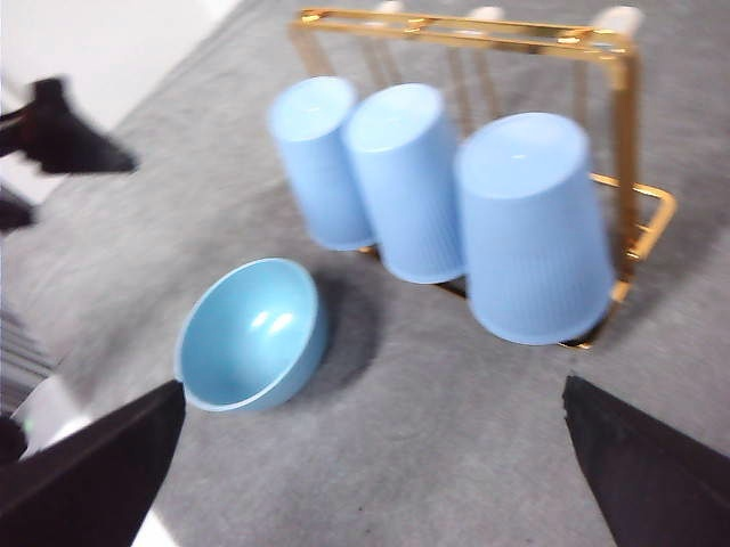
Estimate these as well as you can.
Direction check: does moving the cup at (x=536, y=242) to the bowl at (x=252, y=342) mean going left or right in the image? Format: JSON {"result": "left"}
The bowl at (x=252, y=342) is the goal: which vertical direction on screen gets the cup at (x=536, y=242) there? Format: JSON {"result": "down"}
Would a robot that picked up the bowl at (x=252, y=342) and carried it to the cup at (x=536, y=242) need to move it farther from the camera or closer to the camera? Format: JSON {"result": "closer"}
